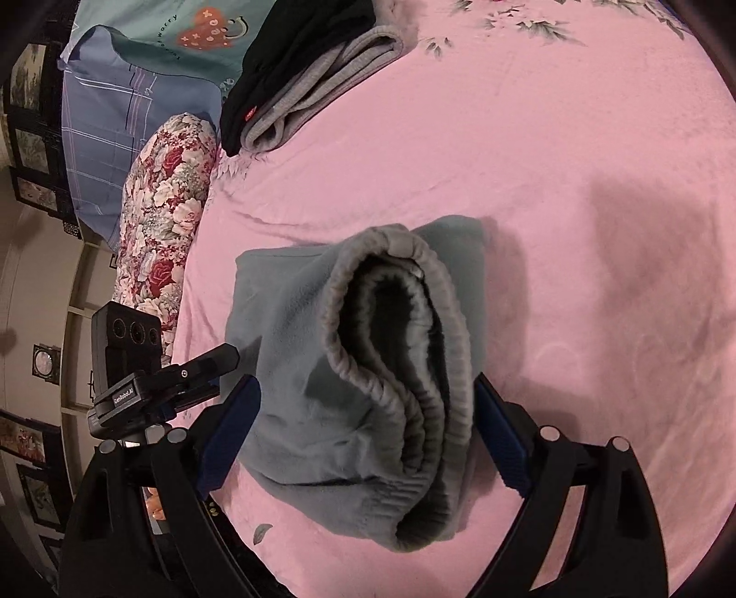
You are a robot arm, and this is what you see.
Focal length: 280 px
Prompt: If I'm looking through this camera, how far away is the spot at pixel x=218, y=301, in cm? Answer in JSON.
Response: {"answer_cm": 34.4}

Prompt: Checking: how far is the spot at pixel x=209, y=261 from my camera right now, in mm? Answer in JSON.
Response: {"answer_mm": 427}

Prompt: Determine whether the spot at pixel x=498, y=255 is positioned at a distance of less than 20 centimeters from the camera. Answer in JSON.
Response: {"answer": true}

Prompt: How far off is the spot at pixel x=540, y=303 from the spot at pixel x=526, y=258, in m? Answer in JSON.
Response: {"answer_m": 0.022}

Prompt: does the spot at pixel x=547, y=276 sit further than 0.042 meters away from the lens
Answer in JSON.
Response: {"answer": true}

